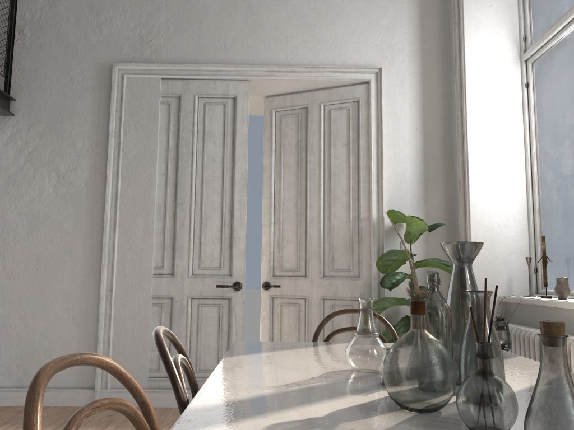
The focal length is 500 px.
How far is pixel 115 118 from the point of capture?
4.36 meters

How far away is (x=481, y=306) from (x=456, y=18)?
12.3 ft

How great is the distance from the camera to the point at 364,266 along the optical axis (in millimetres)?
4274

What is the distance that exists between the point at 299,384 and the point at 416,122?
11.6ft

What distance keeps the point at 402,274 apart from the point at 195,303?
173 cm

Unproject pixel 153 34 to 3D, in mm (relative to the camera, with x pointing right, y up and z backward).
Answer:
(-1195, 1662, -4463)

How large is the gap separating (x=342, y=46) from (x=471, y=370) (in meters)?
3.85

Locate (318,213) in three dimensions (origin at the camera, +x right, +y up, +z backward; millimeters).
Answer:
(286, 56, -4487)

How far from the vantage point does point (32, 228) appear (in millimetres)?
4246

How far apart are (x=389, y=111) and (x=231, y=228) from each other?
1743mm

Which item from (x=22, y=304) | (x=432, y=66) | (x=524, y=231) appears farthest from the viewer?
(x=432, y=66)

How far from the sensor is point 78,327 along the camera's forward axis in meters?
4.15

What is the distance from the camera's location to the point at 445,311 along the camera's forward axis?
4.07 feet

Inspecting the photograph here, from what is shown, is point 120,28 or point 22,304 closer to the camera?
point 22,304

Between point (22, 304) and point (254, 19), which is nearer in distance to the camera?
point (22, 304)

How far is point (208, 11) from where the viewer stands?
14.8 feet

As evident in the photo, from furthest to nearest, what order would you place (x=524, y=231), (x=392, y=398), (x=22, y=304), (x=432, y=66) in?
(x=432, y=66) → (x=22, y=304) → (x=524, y=231) → (x=392, y=398)

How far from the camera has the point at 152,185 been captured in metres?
4.30

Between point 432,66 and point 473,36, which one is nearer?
point 473,36

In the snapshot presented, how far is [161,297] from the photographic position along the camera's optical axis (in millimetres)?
4219

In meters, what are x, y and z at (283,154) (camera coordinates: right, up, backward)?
(-0.03, 0.62, -4.71)

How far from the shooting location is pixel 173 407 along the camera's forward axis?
405 centimetres

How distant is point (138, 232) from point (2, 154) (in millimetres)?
1379
